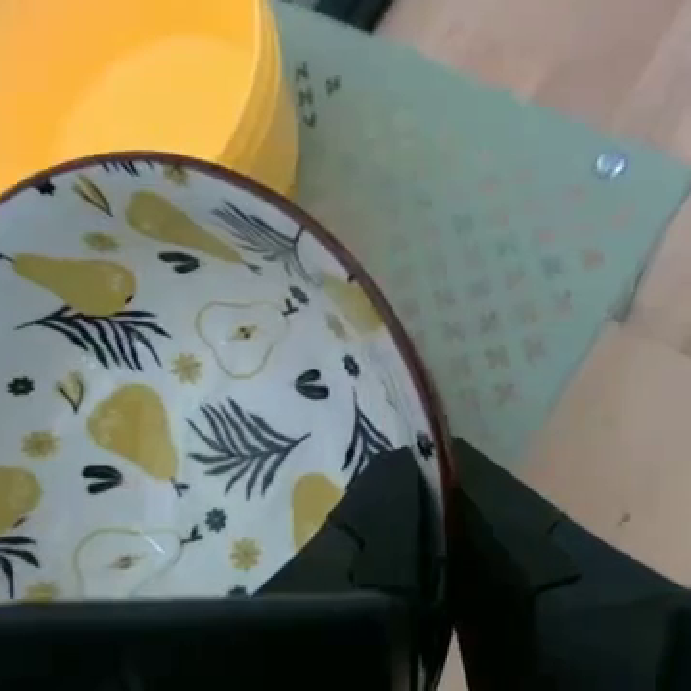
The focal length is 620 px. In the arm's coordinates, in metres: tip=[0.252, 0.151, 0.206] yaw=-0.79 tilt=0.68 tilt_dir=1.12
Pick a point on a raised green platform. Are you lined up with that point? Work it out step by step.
Raised green platform: pixel (498, 212)
Spot straight below the gripper: (495, 507)
Gap right in the picture ≈ 0.014 m
Gap up in the picture ≈ 0.084 m
Picture right, in the arm's axes = (cos(yaw), sin(yaw)) = (cos(-0.79), sin(-0.79)) = (0.704, -0.710)
Picture up, in the arm's axes = (-sin(yaw), cos(yaw)) = (0.710, 0.704)
Move = gap right × picture right + gap up × picture up = 0.014 × (0.704, -0.710) + 0.084 × (0.710, 0.704) = (0.069, 0.049) m
Target = tip + move = (0.252, 0.151) + (0.069, 0.049) = (0.321, 0.200) m
Length of the move = √(0.069² + 0.049²) = 0.085 m
Lined up (within 0.02 m)? 0.085 ≥ 0.02, so no
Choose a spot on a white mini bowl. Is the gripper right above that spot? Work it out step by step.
White mini bowl: pixel (125, 402)
Spot straight below the gripper: (495, 507)
Gap right in the picture ≈ -0.075 m
Gap up in the picture ≈ 0.018 m
Picture right, in the arm's axes = (cos(yaw), sin(yaw)) = (cos(-0.79), sin(-0.79)) = (0.704, -0.710)
Picture up, in the arm's axes = (-sin(yaw), cos(yaw)) = (0.710, 0.704)
Move = gap right × picture right + gap up × picture up = -0.075 × (0.704, -0.710) + 0.018 × (0.710, 0.704) = (-0.040, 0.066) m
Target = tip + move = (0.252, 0.151) + (-0.040, 0.066) = (0.212, 0.217) m
Length of the move = √((-0.040)² + 0.066²) = 0.077 m
Lined up (within 0.02 m)? 0.077 ≥ 0.02, so no
